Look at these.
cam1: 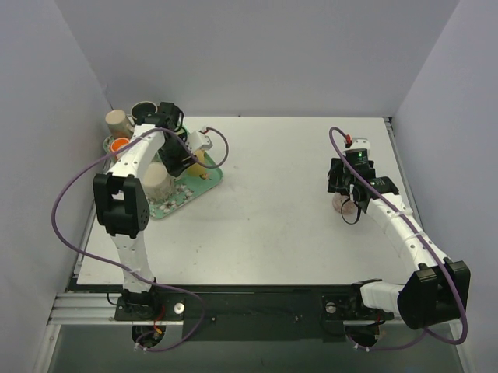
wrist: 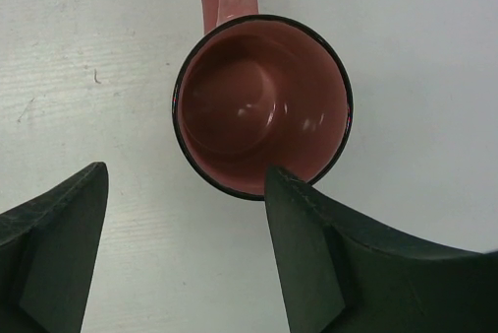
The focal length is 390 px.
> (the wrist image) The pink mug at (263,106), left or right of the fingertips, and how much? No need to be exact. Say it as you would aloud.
fifty-five millimetres to the right
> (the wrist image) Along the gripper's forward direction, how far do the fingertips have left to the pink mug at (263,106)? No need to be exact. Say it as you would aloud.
one hundred sixteen millimetres
